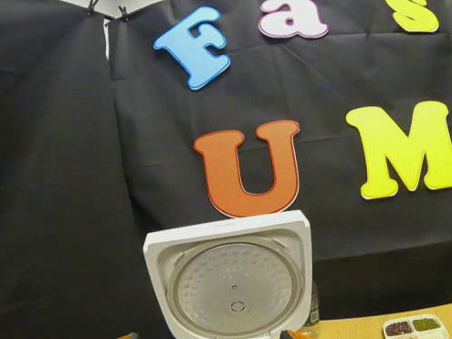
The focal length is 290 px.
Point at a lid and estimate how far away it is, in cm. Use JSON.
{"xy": [228, 266], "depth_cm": 40.1}
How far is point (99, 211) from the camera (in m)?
0.821
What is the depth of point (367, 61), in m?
0.676
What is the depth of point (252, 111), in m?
0.810
